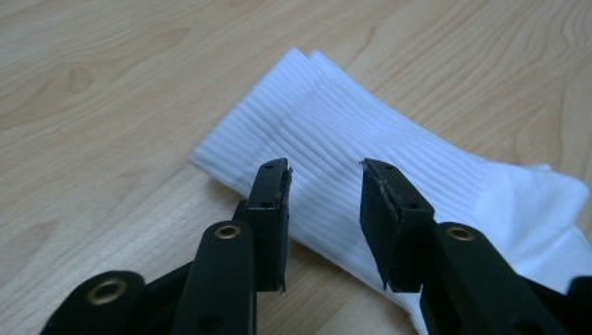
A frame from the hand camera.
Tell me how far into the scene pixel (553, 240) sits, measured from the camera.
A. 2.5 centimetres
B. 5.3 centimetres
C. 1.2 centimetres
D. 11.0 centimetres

D

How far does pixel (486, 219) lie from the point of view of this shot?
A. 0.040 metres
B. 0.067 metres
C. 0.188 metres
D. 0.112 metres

D

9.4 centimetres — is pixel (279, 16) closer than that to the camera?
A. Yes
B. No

B

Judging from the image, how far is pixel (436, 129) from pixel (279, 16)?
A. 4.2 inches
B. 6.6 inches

A

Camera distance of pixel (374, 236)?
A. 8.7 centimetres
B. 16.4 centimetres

A

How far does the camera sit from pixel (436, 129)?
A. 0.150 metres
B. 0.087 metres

A

